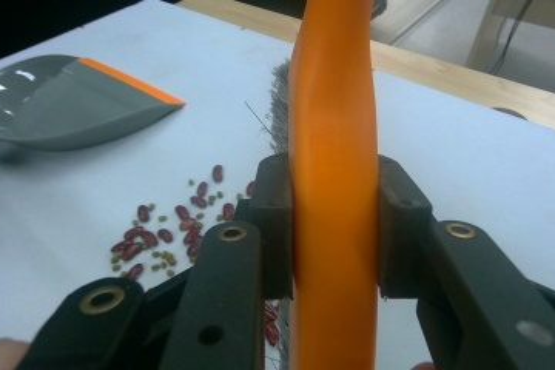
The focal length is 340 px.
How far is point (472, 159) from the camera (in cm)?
29.4
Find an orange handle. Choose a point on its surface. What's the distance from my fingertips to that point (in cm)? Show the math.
Where the fingertips would meet: pixel (328, 204), depth ~ 11.2 cm
Orange handle: pixel (332, 131), depth ~ 8.1 cm
Forward = object depth - fingertip depth = 8.1 - 11.2 = -3.1 cm
Right of the fingertips ~ -0.1 cm
Down from the fingertips ~ -1.9 cm
Straight-line distance = sqrt(forward**2 + right**2 + down**2) = sqrt((-3.1)**2 + (-0.1)**2 + (-1.9)**2) = 3.6 cm
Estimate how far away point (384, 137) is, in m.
0.31
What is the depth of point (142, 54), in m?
0.42
